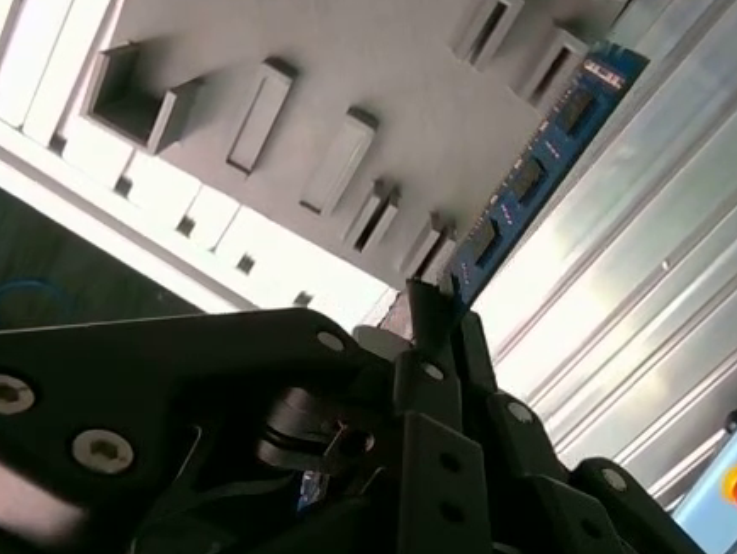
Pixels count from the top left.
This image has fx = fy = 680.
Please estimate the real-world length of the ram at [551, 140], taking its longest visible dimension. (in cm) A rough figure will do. 6 cm
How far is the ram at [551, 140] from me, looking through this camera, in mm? 153 mm
